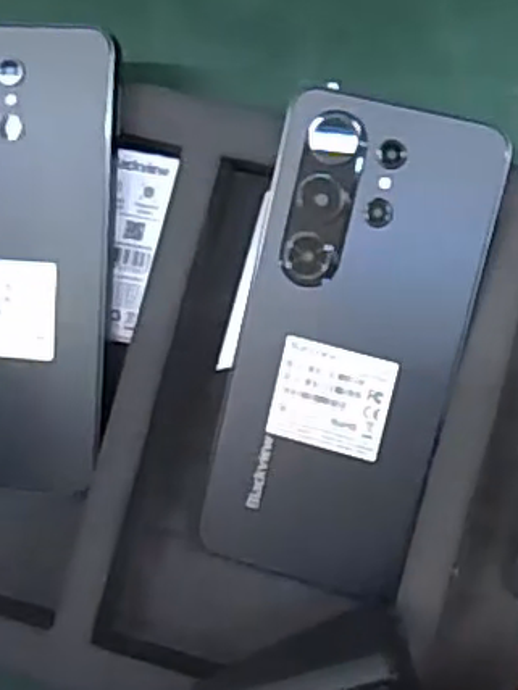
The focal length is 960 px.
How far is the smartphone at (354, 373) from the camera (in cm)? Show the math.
Edges: (406, 108), (289, 577)
Real size across the view ≈ 16.6 cm
Size in the image = sqrt((406 - 289)^2 + (577 - 108)^2) = 483 px
Depth = focal length * real size / size in the image = 960 * 16.6 / 483 = 33.0 cm
